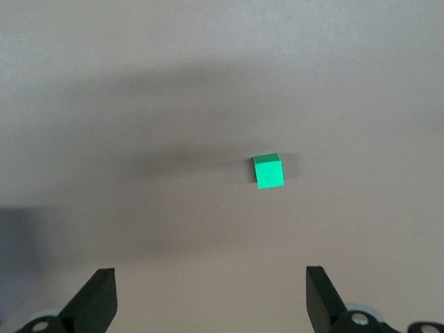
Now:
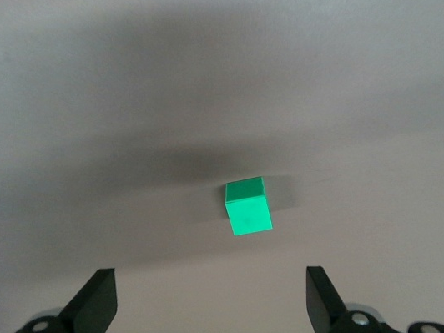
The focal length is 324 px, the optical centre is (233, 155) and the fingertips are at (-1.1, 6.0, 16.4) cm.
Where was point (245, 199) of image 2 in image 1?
[268, 162]
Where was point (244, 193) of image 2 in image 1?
[266, 159]
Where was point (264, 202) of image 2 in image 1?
[280, 166]
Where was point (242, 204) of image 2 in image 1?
[265, 166]
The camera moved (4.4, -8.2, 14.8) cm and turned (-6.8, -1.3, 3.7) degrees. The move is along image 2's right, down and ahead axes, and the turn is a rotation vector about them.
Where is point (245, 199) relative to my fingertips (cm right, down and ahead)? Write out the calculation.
In image 1: (268, 162)
Lens distortion: small
With the camera's turn undone = (268, 162) rotated by (6.8, 1.3, -3.7) degrees = (275, 121)
Shift in y = 121 - 199 = -78 px
Pixels from centre = 121 - 155 = -34 px
Depth = (focal length * move down - pixels from centre * move ahead) / shift = (324 * (-8.2) - (-34) * 14.8) / (-78) = (-2656.8 - (-503.2)) / (-78) = -2153.6 / (-78) = 27.6 cm
Right of the camera = (x - centre x) * depth / focal length = (245 - 233) * 27.6 / 324 = 1.0 cm
Down from the camera = (y - centre y) * depth / focal length = (199 - 155) * 27.6 / 324 = 3.7 cm
Offset = (right, down, depth) - fingertips = (1.0, 3.7, 27.6) - (-1.1, 6.0, 16.4) = (2.1, -2.3, 11.2) cm
Is that point where the fingertips would close? no
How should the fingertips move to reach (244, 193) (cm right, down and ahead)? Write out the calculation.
In image 1: (266, 159)
Lens distortion: small
With the camera's turn undone = (266, 159) rotated by (6.8, 1.3, -3.7) degrees = (273, 118)
Shift in y = 118 - 193 = -75 px
Pixels from centre = 118 - 155 = -37 px
Depth = (focal length * move down - pixels from centre * move ahead) / shift = (324 * (-8.2) - (-37) * 14.8) / (-75) = (-2656.8 - (-547.6)) / (-75) = -2109.2 / (-75) = 28.1 cm
Right of the camera = (x - centre x) * depth / focal length = (244 - 233) * 28.1 / 324 = 1.0 cm
Down from the camera = (y - centre y) * depth / focal length = (193 - 155) * 28.1 / 324 = 3.3 cm
Offset = (right, down, depth) - fingertips = (1.0, 3.3, 28.1) - (-1.1, 6.0, 16.4) = (2.1, -2.7, 11.7) cm
Is that point where the fingertips would close? no
